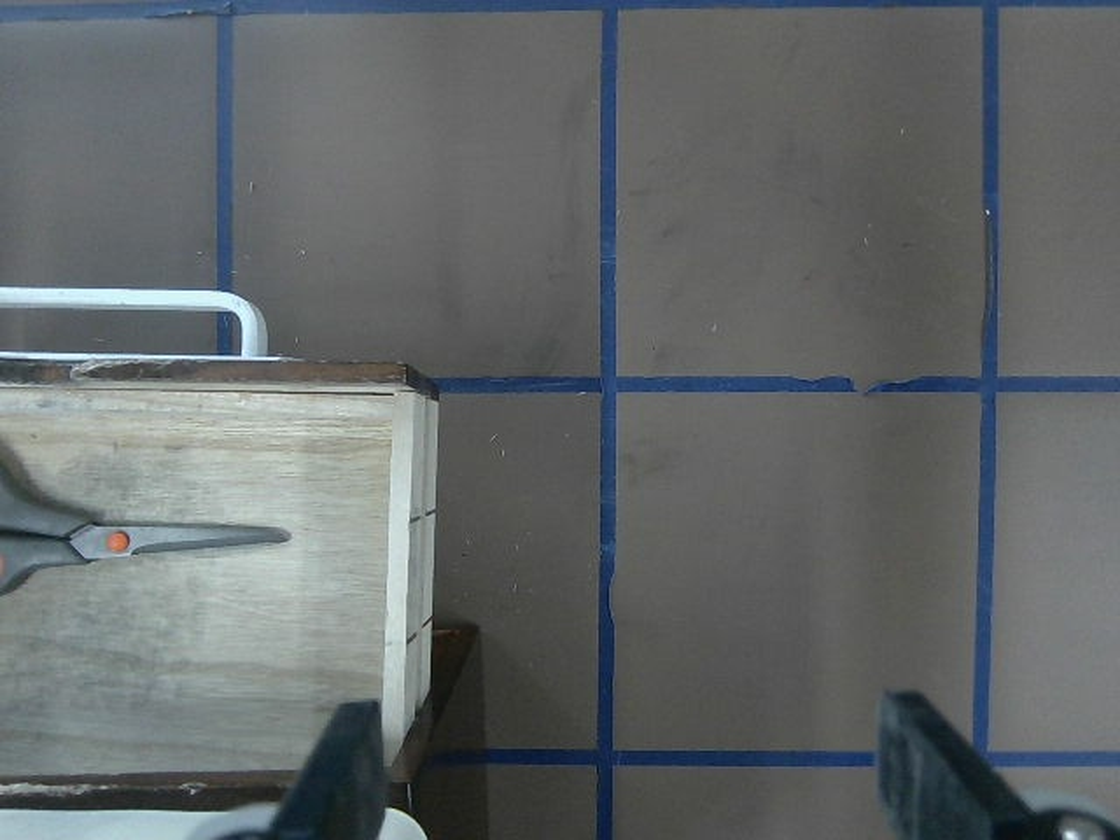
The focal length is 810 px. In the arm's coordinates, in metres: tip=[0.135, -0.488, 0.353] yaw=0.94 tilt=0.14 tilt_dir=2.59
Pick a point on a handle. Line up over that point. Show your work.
Handle: pixel (13, 296)
Going straight down, the gripper lands at: (595, 532)
Gap right in the picture: about -0.267 m
Gap up in the picture: about 0.130 m
Picture right, in the arm's axes = (cos(yaw), sin(yaw)) = (cos(0.94), sin(0.94)) = (0.590, 0.808)
Picture up, in the arm's axes = (-sin(yaw), cos(yaw)) = (-0.808, 0.590)
Move = gap right * picture right + gap up * picture up = -0.267 * (0.590, 0.808) + 0.130 * (-0.808, 0.590) = (-0.263, -0.139) m
Target = tip + move = (0.135, -0.488) + (-0.263, -0.139) = (-0.128, -0.627) m
Distance to move = sqrt((-0.263)^2 + (-0.139)^2) = 0.297 m
Lined up before moving (within 0.02 m)? 0.297 >= 0.02, so no
